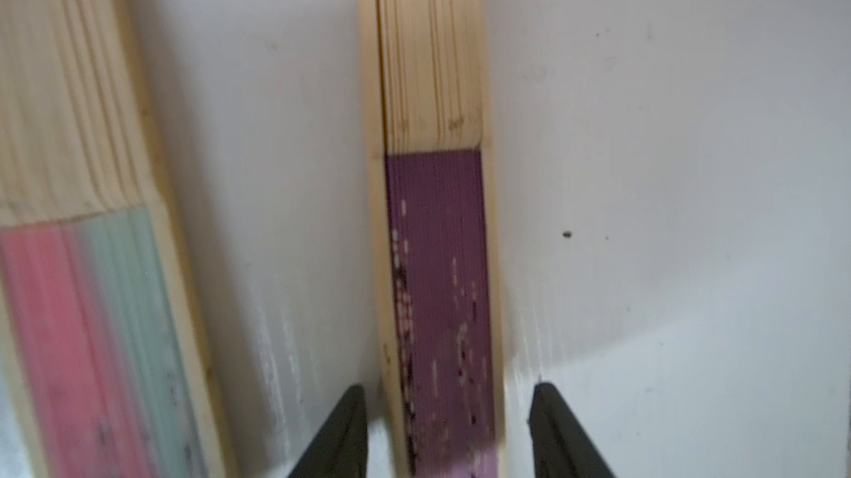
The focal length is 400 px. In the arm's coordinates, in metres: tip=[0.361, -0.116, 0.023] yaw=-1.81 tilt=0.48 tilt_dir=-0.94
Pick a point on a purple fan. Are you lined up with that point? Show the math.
Purple fan: at (437, 297)
Where the gripper would land: (444, 414)
Gap right in the picture ≈ -0.003 m
Gap up in the picture ≈ 0.027 m
Picture right, in the arm's axes = (cos(yaw), sin(yaw)) = (cos(-1.81), sin(-1.81)) = (-0.237, -0.972)
Picture up, in the arm's axes = (-sin(yaw), cos(yaw)) = (0.972, -0.237)
Move = gap right × picture right + gap up × picture up = -0.003 × (-0.237, -0.972) + 0.027 × (0.972, -0.237) = (0.027, -0.003) m
Target = tip + move = (0.361, -0.116) + (0.027, -0.003) = (0.388, -0.119) m
Length of the move = √(0.027² + (-0.003)²) = 0.027 m
Lined up (within 0.02 m)? 0.027 ≥ 0.02, so no
